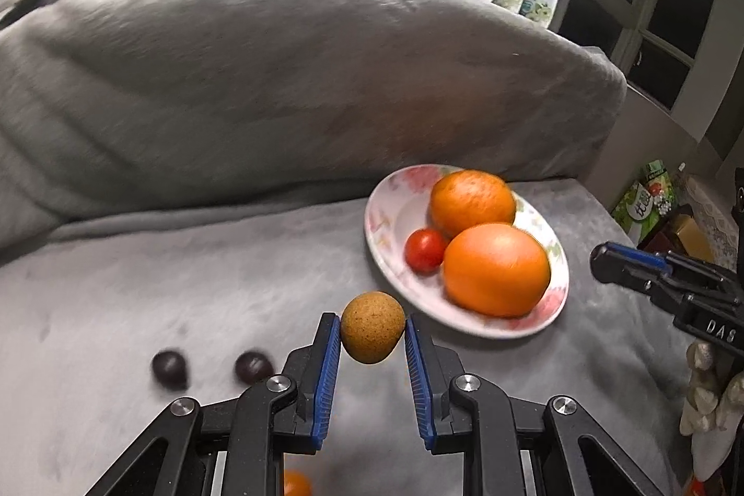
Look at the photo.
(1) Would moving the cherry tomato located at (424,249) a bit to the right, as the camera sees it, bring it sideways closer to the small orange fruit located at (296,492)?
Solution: no
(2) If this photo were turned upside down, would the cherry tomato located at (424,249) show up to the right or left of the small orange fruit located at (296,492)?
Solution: left
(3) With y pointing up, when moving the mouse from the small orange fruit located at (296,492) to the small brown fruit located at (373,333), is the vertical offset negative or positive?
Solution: positive
